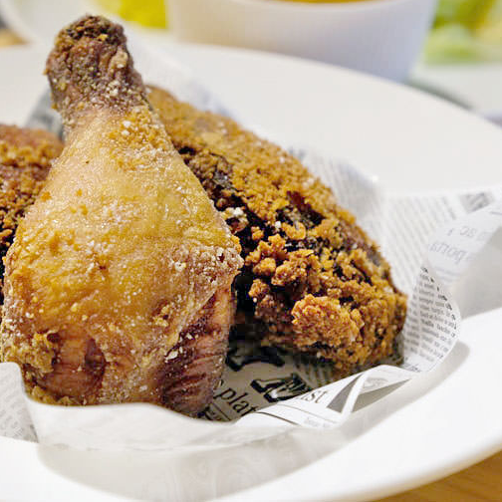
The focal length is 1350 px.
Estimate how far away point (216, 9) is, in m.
0.491
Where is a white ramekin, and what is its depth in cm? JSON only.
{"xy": [300, 22], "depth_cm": 47.9}
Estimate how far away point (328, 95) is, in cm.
43.6
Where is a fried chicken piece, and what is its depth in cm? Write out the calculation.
Pixel: (117, 247)
Edges: (96, 17), (131, 399)
Apparent span = sqrt((131 - 96)**2 + (399 - 17)**2) = 384 px
Real span ~ 9.4 cm
Distance from the camera = focal length * real span / apparent span = 1350 * 9.4 / 384 = 33.0 cm
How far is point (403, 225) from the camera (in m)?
0.385
